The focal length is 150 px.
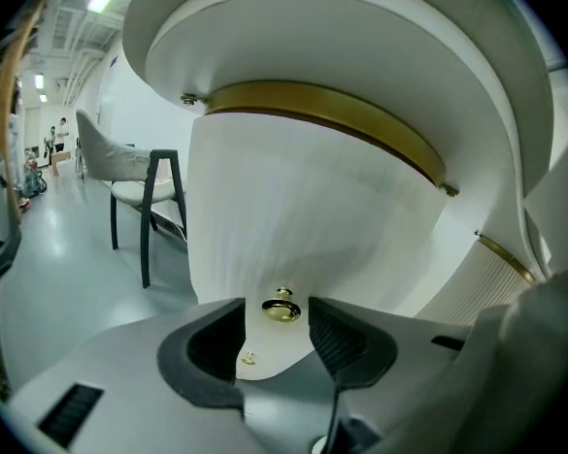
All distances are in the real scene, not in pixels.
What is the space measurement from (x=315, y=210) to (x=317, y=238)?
0.054 ft

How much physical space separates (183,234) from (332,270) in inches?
46.44

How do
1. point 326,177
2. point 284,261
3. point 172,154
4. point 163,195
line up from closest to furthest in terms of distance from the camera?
point 326,177, point 284,261, point 172,154, point 163,195

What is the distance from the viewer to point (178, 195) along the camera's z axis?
23.68 inches

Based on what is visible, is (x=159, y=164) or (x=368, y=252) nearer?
(x=368, y=252)

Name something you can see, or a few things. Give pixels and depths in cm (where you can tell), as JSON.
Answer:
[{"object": "drawer", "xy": [300, 225], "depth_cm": 8.4}, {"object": "small round brass knob", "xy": [283, 310]}]

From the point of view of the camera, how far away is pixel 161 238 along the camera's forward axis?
0.918 meters

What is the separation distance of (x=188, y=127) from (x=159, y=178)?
365 millimetres

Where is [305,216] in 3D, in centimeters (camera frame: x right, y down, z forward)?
(1.2, -0.6, 8.1)

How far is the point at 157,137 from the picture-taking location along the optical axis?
744 mm

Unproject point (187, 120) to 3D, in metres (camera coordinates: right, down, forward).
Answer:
(-0.562, -0.630, 0.654)

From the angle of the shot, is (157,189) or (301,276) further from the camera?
(157,189)

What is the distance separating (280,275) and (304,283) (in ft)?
0.058

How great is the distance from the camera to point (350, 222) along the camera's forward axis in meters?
0.078

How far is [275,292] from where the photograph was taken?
3.94 inches

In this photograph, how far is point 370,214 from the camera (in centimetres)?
7.4

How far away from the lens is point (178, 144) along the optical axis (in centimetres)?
72.2

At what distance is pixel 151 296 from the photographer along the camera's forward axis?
0.543 meters
